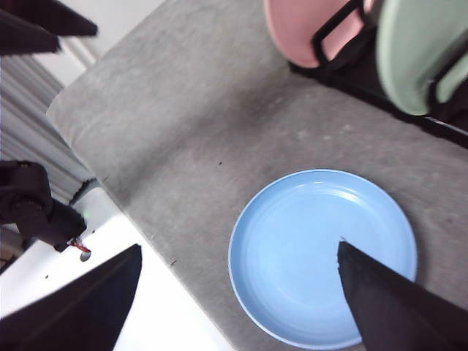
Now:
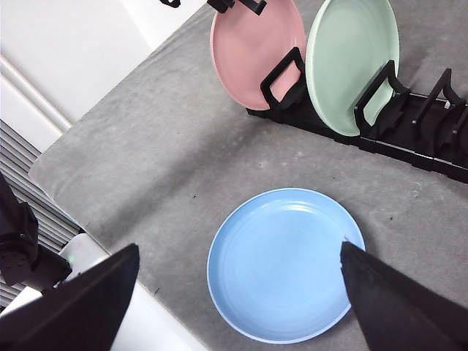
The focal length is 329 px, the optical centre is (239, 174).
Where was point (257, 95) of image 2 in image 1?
[306, 48]
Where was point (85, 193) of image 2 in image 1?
[104, 143]
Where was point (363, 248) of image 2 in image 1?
[414, 256]
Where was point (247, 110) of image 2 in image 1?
[290, 65]
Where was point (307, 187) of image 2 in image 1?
[352, 170]
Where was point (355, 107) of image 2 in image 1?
[431, 80]
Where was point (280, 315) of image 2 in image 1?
[306, 314]
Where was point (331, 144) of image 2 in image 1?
[387, 120]
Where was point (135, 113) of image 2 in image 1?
[161, 56]
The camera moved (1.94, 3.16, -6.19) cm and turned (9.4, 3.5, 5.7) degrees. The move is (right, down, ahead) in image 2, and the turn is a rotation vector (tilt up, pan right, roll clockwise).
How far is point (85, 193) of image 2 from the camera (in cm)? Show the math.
In image 1: (104, 143)
Lens distortion: small
Without the rotation = (104, 143) rotated by (-9.4, -3.5, -5.7) degrees = (80, 212)
Shift in y = 212 - 193 = 19 px
Pixels from centre = 212 - 174 = 38 px
Depth = (focal length * move down - pixels from centre * move ahead) / shift = (329 * 3.16 - 38 * (-6.19)) / 19 = (1039.64 - (-235.22)) / 19 = 1274.86 / 19 = 67.1 cm
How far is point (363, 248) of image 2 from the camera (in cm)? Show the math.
In image 1: (414, 256)
Lens distortion: small
Without the rotation = (414, 256) rotated by (-9.4, -3.5, -5.7) degrees = (407, 295)
Shift in y = 295 - 248 = 47 px
Pixels from centre = 295 - 174 = 121 px
Depth = (focal length * move down - pixels from centre * move ahead) / shift = (329 * 3.16 - 121 * (-6.19)) / 47 = (1039.64 - (-748.99)) / 47 = 1788.63 / 47 = 38.1 cm
